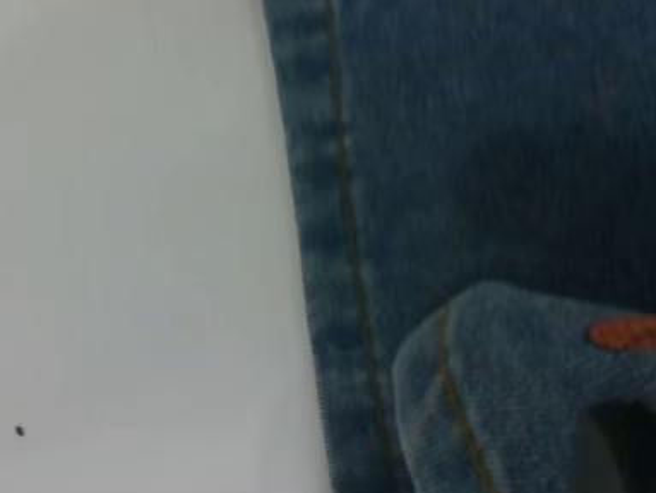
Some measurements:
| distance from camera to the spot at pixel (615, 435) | 11.9 cm. |
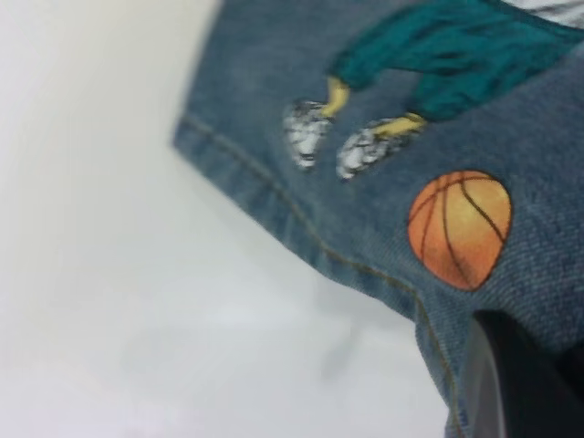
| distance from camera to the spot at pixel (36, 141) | 29.0 cm. |
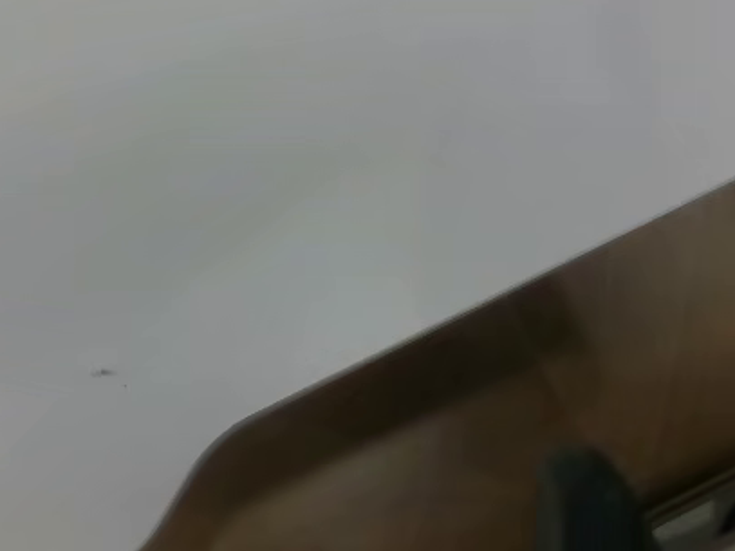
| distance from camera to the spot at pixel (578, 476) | 11.8 cm. |
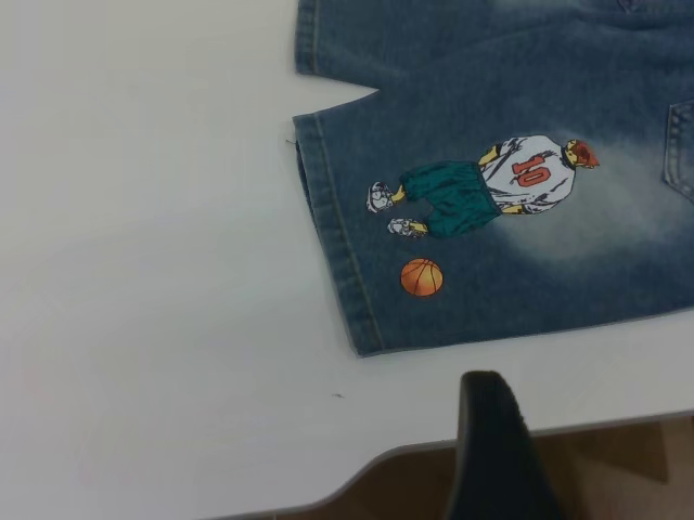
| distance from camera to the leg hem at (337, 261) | 44.0 cm. |
